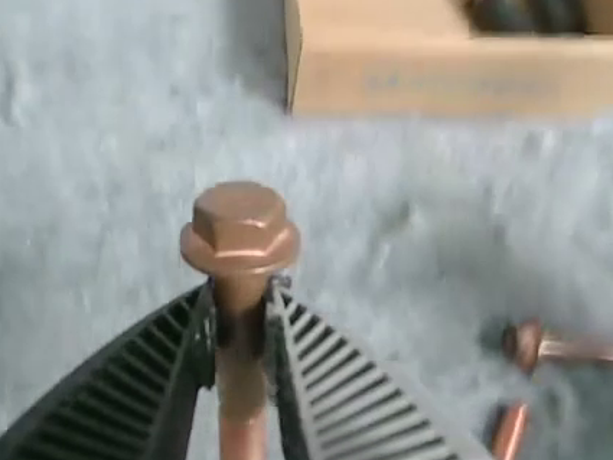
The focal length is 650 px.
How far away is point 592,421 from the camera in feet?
0.84

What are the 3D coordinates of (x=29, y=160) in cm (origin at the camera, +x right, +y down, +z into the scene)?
(-12.3, -3.1, 28.2)

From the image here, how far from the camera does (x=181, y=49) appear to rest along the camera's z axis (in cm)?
31.0

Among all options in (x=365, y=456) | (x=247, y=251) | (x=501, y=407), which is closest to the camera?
(x=365, y=456)

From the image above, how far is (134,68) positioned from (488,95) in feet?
0.54

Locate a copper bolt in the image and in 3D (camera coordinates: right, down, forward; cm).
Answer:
(238, 235), at (-1.2, 0.1, 11.5)

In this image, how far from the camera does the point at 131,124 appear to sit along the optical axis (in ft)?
0.96

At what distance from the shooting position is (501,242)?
283 millimetres

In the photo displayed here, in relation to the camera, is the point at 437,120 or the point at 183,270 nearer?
the point at 183,270

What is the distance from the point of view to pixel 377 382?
100 mm

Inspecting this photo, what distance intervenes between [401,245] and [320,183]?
44 millimetres

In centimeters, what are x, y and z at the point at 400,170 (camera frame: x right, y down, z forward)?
(4.2, -2.7, 29.3)

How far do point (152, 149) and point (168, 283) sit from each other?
64mm

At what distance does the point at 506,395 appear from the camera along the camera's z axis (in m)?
0.26

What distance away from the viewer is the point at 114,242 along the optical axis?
0.27 metres

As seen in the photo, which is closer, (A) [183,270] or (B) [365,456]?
(B) [365,456]

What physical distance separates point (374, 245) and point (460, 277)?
0.123 ft

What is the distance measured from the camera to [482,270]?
10.94 inches
